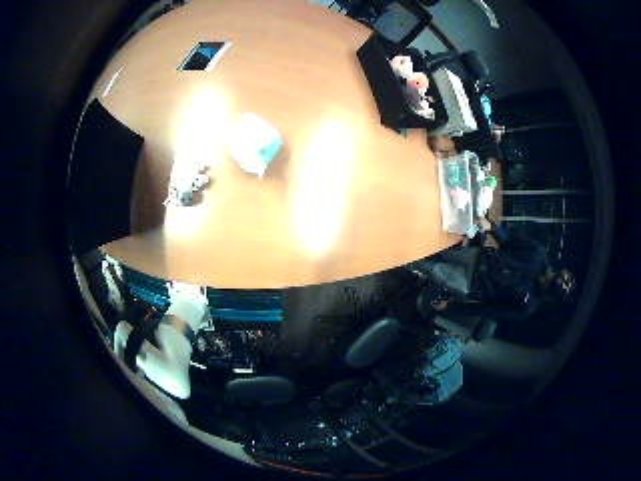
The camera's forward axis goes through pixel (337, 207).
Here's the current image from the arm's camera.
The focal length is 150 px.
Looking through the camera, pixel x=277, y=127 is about 35.8 cm away.
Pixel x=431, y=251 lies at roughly 70.5 cm from the camera.
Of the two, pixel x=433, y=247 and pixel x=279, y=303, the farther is pixel x=433, y=247.
